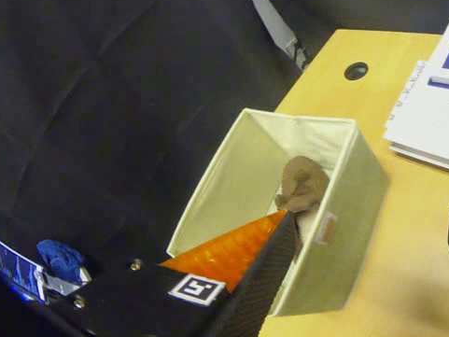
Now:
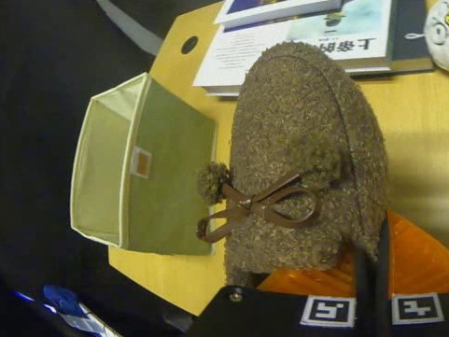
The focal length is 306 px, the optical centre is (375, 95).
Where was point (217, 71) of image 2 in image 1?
[416, 131]
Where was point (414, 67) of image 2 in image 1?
out of view
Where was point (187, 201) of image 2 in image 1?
[349, 263]
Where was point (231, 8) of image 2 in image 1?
[446, 63]
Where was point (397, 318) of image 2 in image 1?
on the gripper
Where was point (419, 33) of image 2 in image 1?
out of view
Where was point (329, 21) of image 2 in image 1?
out of view
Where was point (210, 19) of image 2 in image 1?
[386, 49]
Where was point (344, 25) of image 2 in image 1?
out of view
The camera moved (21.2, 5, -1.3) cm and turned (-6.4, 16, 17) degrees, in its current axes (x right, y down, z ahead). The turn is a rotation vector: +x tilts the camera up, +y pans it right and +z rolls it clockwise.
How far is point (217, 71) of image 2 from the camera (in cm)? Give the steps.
Match in image 1: (416, 131)
Lens distortion: too large to triangulate
Estimated depth: about 45.1 cm
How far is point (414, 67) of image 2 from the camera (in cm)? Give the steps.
Match in image 1: out of view, so can't triangulate
Estimated depth: about 42.4 cm
